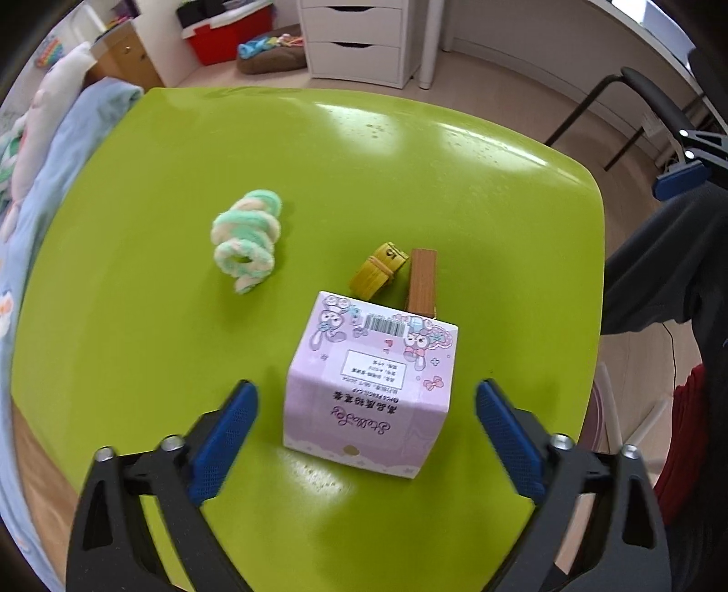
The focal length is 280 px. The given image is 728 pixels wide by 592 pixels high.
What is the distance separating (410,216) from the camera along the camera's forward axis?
0.150 meters

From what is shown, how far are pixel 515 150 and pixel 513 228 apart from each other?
0.265 ft

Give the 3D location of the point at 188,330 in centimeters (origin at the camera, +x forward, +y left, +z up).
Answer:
(13.4, 10.1, -1.2)

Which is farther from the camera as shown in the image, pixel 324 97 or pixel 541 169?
pixel 324 97

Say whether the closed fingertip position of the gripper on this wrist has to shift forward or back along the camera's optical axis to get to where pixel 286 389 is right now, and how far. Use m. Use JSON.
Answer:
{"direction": "back", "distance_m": 0.028}

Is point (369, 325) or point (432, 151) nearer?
point (369, 325)

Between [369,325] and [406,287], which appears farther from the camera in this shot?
[406,287]

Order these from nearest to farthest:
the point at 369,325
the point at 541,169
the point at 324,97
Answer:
the point at 369,325 → the point at 541,169 → the point at 324,97

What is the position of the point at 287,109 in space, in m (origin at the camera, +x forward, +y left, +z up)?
(0.184, 0.067, 0.166)

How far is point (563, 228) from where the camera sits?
0.484 ft

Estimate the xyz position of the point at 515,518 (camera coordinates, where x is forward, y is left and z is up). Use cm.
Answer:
(10.3, -8.0, -11.3)

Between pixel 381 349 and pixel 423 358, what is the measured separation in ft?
0.057

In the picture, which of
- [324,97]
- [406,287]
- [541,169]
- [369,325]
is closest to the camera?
[369,325]

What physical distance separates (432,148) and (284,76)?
1.077 meters

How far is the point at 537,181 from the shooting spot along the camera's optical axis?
0.520 ft

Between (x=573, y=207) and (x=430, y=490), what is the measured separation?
0.667 ft

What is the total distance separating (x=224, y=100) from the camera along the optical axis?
197 mm

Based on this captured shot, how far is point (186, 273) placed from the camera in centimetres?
14.4

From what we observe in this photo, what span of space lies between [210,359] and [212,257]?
0.198 ft

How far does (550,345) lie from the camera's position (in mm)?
128

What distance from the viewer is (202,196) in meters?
0.159

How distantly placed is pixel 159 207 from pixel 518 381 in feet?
0.862

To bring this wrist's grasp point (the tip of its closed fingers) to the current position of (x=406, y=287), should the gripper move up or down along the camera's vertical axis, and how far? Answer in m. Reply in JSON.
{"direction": "up", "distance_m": 0.045}

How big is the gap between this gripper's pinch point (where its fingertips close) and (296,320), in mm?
45

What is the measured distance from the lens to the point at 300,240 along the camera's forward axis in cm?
14.7

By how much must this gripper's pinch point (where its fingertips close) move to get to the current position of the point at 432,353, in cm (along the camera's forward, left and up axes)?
(-1.8, -2.7, 1.6)

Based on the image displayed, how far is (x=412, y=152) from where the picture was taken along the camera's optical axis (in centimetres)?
16.4
